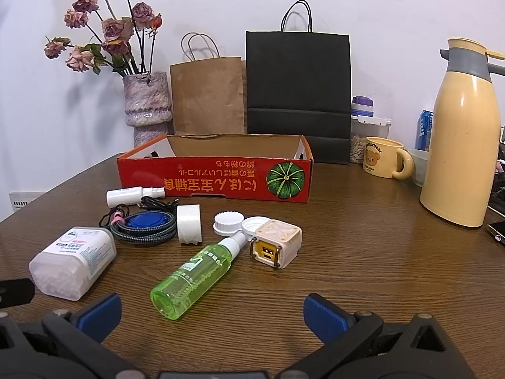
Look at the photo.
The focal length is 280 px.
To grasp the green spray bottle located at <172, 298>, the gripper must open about 3.1 centimetres.
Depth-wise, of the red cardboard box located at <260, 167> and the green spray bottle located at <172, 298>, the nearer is the green spray bottle.
